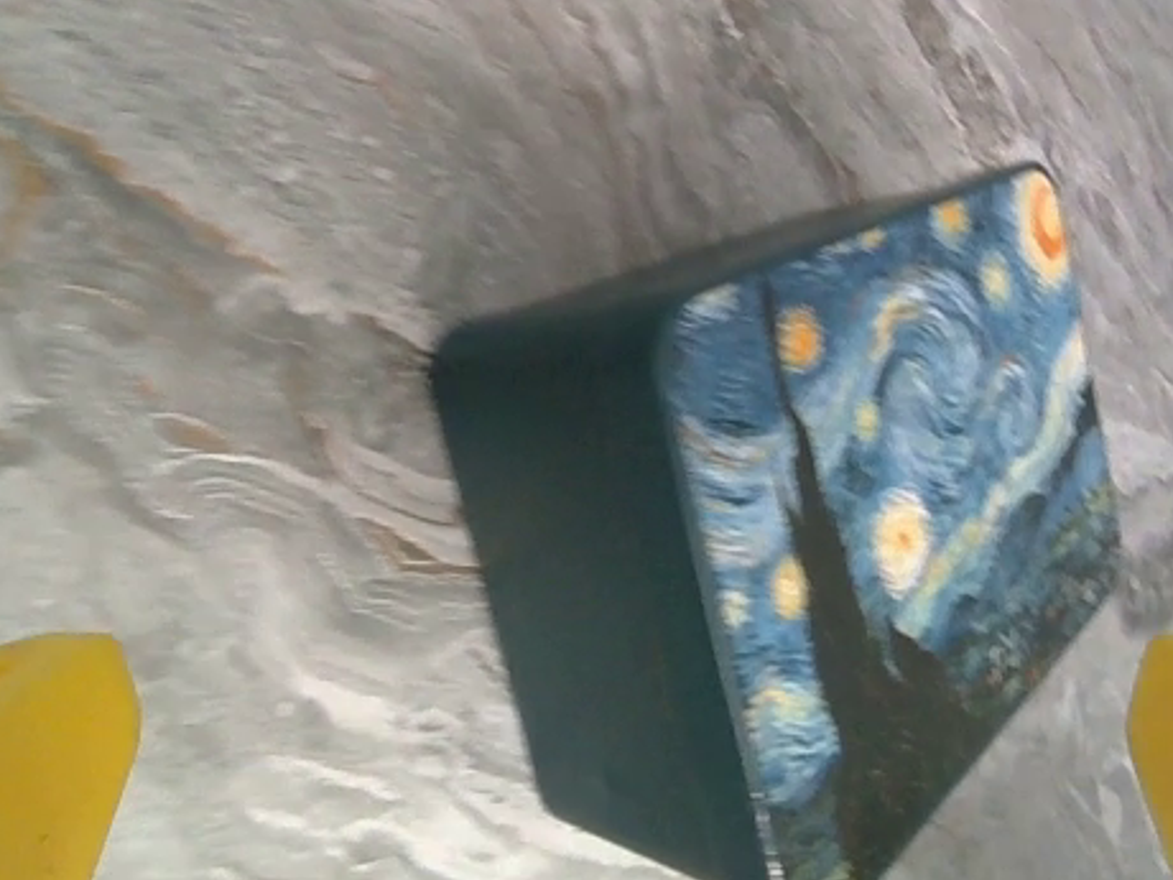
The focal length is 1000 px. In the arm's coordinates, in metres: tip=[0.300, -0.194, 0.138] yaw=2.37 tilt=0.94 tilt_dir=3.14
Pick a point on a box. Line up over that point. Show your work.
Box: at (881, 519)
Spot straight below the gripper: (150, 582)
Offset right in the image ~ 0.121 m
Offset up in the image ~ 0.009 m
Image right, in the arm's axes = (cos(yaw), sin(yaw)) = (cos(2.37), sin(2.37)) = (-0.717, 0.697)
Image up, in the arm's axes = (-sin(yaw), cos(yaw)) = (-0.697, -0.717)
Move = offset right * image right + offset up * image up = 0.121 * (-0.717, 0.697) + 0.009 * (-0.697, -0.717) = (-0.093, 0.078) m
Target = tip + move = (0.300, -0.194) + (-0.093, 0.078) = (0.207, -0.116) m
Distance to move = sqrt((-0.093)**2 + 0.078**2) = 0.121 m
Lined up to begin with (within 0.02 m)? 0.121 >= 0.02, so no
